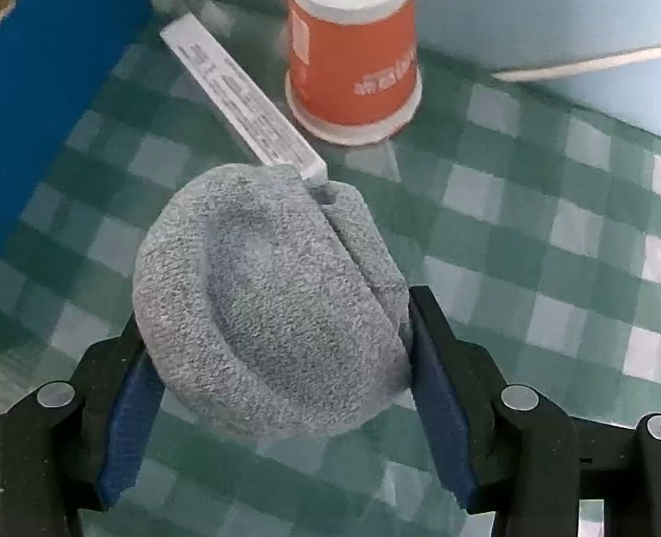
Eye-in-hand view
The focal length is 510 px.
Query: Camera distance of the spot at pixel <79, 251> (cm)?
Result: roughly 31.2 cm
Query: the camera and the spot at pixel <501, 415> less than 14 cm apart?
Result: yes
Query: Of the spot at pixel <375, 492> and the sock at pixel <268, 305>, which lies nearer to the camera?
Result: the sock at pixel <268, 305>
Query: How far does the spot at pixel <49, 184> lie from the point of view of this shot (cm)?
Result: roughly 32.0 cm
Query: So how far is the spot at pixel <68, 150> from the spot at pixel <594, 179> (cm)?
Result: roughly 37.1 cm
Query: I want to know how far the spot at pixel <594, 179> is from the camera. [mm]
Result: roughly 317 mm
